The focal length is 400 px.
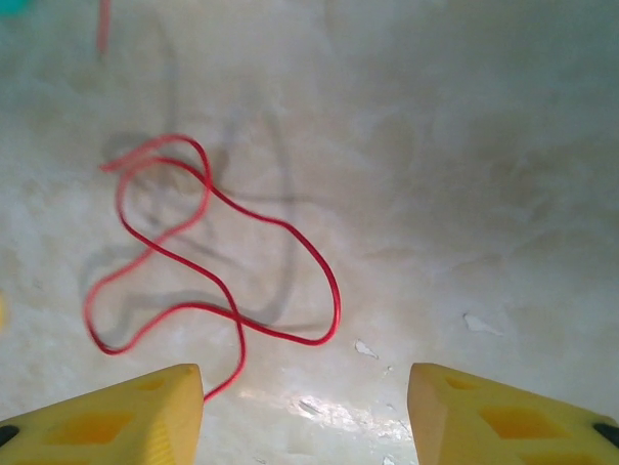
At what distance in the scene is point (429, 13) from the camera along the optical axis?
0.596ft

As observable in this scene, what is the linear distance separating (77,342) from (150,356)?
0.206 ft

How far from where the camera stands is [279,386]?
0.680ft

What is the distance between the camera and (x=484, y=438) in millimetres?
61

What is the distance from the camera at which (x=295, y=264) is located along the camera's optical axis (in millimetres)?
205

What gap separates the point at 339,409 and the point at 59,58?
11.26 inches

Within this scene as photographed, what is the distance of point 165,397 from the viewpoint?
72 mm

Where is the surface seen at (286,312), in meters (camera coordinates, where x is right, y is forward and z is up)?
(-0.012, 0.206, -0.041)

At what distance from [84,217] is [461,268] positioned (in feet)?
0.758

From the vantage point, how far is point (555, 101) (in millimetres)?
164

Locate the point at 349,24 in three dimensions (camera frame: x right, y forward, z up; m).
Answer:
(0.019, 0.195, 0.102)

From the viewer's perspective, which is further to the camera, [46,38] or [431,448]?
[46,38]

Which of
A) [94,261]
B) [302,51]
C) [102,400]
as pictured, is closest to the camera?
[102,400]

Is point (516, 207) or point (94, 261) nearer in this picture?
point (516, 207)

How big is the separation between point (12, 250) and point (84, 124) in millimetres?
111

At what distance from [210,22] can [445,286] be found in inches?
7.47

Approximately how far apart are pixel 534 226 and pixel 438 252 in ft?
0.130

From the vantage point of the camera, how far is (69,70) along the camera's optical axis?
267 mm

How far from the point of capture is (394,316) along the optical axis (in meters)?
0.186

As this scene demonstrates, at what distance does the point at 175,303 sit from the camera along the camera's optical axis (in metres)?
0.232

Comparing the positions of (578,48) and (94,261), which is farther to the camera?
(94,261)

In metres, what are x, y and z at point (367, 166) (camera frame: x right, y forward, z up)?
(0.028, 0.192, 0.031)

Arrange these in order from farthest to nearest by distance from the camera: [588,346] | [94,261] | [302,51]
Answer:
1. [94,261]
2. [302,51]
3. [588,346]
